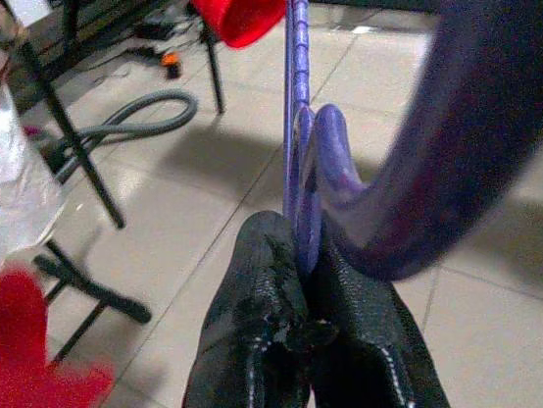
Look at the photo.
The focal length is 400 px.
What depth does the camera see the spot at pixel [155, 300] at (millimetres)? Just the number.
960
From where this photo was taken, how far away is the spot at pixel [122, 384] (millimetres)? Just the number.
836
Depth of the spot at pixel [375, 257] from the viewer (millimetres)? Just the number.
61
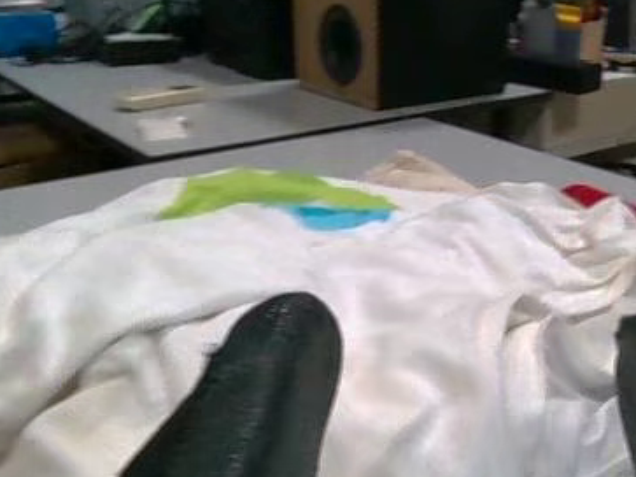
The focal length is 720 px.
What depth does the camera see the spot at pixel [531, 430] at (millimetres)? Just the number.
244
From where this photo was taken, how far away is the spot at pixel [370, 290] (millimetres)? Just the number.
301
Depth of the spot at pixel [377, 234] from the viewer (millimetres)? Just the number.
374
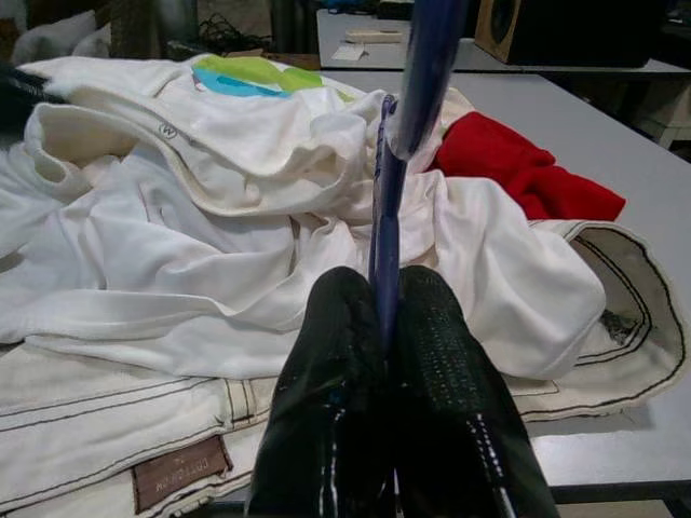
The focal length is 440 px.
What depth does the camera see the spot at pixel [68, 318] at (millimetres)? Just the number.
205
From where this photo was taken, how far away is the spot at pixel [132, 160] (millimetres)? Just the number.
224
Depth of the spot at pixel [501, 180] from the viewer (millimetres)? Just the number.
258
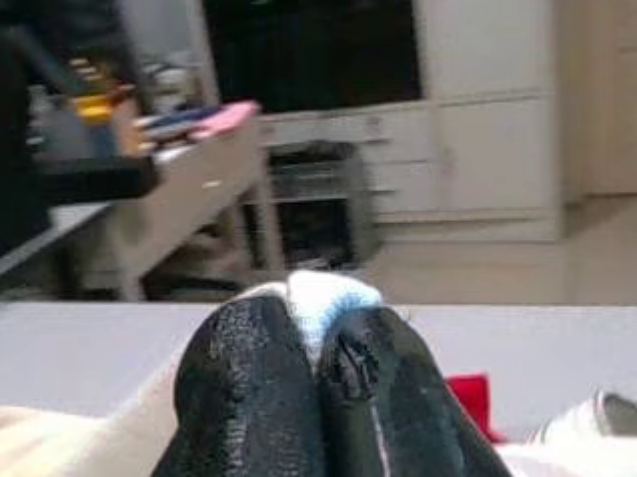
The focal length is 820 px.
What depth does the camera see the spot at pixel [193, 385] at (millimetres)? Just the number.
78
From where this photo was taken, how far away is the spot at pixel [287, 401] (millimetres)? Just the number.
72
Depth of the spot at pixel [19, 457] from the viewer (millimetres)? Just the number.
478
